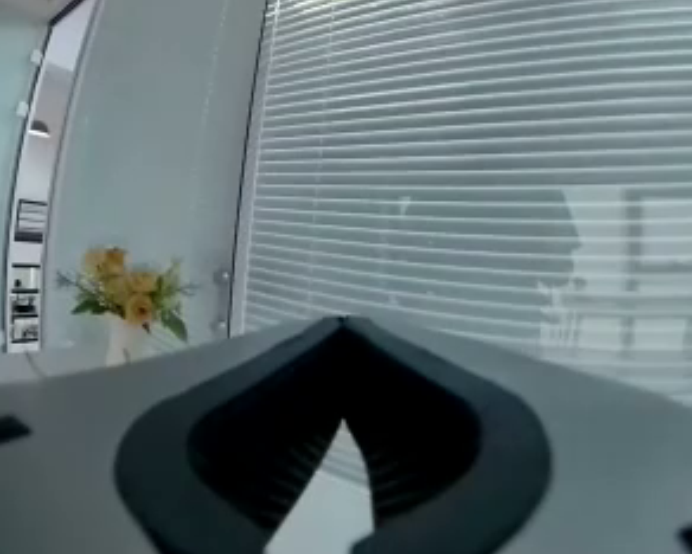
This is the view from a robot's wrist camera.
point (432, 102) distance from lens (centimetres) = 48.4
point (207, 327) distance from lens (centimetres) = 77.3
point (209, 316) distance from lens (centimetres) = 76.6
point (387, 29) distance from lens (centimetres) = 49.8
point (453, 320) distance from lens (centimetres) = 51.6
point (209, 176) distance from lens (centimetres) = 74.0
